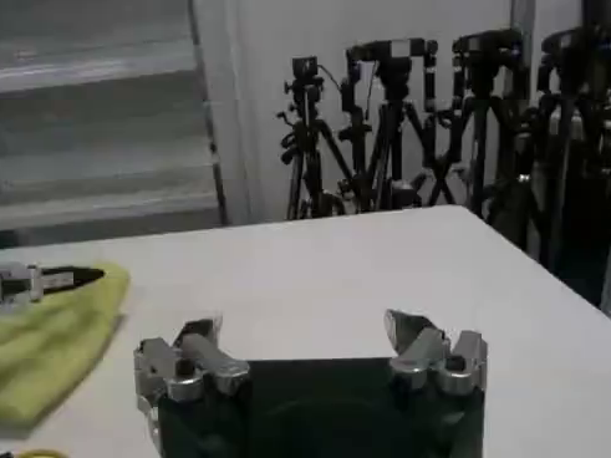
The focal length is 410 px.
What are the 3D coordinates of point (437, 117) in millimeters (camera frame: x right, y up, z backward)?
(426, 359, -1347)

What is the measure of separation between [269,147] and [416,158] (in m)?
0.581

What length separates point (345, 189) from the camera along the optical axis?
126.3 centimetres

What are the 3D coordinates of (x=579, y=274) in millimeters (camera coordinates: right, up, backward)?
(906, -151, -1369)

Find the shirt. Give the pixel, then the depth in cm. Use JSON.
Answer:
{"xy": [19, 355], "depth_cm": 36.2}

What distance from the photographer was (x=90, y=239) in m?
1.524

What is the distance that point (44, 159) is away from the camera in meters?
1.464

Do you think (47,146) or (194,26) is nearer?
(194,26)

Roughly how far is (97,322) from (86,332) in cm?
1.6

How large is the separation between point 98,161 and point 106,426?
137.1 centimetres

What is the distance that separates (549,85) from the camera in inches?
54.54

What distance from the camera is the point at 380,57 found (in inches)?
46.78

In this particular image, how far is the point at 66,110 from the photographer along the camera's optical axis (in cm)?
141.6

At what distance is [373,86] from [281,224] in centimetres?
99.1

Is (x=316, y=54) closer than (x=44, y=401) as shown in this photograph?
No

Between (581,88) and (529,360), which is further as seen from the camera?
(581,88)

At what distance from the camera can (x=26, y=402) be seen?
320mm

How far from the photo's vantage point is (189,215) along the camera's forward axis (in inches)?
58.61
